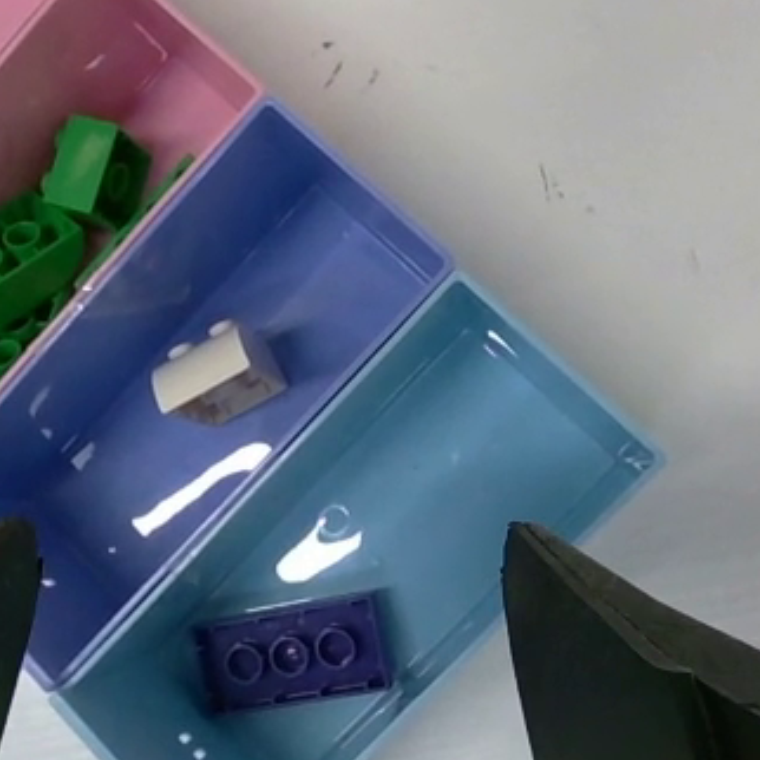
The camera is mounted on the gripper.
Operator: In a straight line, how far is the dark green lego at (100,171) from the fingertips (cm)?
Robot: 20.1 cm
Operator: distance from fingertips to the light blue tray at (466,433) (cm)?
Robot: 17.4 cm
